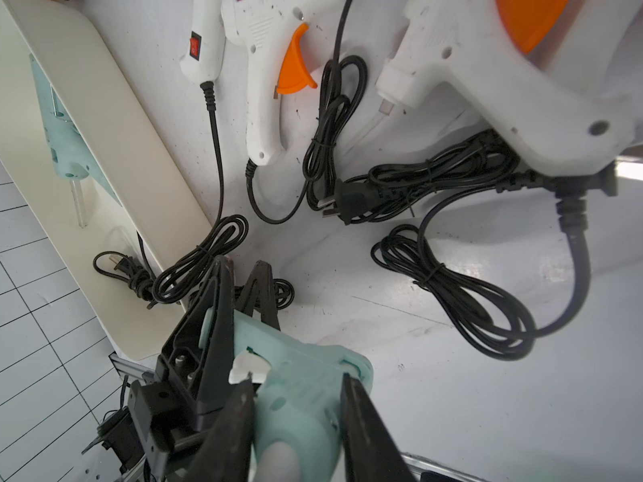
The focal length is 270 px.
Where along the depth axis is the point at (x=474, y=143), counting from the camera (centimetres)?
~14.3 centimetres

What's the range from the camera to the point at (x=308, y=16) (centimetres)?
~15.9 centimetres

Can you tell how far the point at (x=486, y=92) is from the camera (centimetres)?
~11.8 centimetres

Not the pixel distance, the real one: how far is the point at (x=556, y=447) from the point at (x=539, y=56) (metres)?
~0.230 metres

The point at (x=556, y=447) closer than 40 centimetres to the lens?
Yes

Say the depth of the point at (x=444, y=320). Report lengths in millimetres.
~204 millimetres

